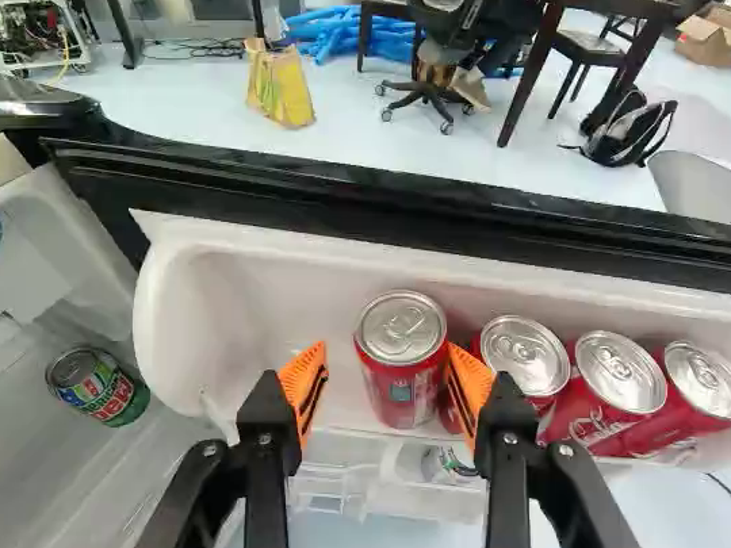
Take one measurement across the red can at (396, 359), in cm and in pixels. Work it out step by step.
Actual size ≈ 4.7 cm
Opposite edges: (360, 359), (444, 359)
Apparent size = 444 - 360 = 84 px
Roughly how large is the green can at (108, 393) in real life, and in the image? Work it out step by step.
Actual size ≈ 11.9 cm
Opposite edges: (58, 358), (140, 415)
Apparent size = sqrt((140 - 58)^2 + (415 - 358)^2) = 100 px
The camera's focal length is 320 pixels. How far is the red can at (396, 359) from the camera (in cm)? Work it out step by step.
Depth = focal length * actual size / apparent size = 320 * 4.7 / 84 = 17.9 cm
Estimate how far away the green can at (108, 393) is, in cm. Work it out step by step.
Depth = focal length * actual size / apparent size = 320 * 11.9 / 100 = 38.1 cm
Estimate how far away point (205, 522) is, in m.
0.11
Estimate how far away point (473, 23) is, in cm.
166.2
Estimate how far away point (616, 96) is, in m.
2.01
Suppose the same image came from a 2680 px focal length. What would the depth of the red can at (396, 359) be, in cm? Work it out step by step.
Depth = focal length * actual size / apparent size = 2680 * 4.7 / 84 = 150.0 cm
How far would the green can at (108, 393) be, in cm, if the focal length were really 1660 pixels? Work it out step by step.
Depth = focal length * actual size / apparent size = 1660 * 11.9 / 100 = 197.5 cm
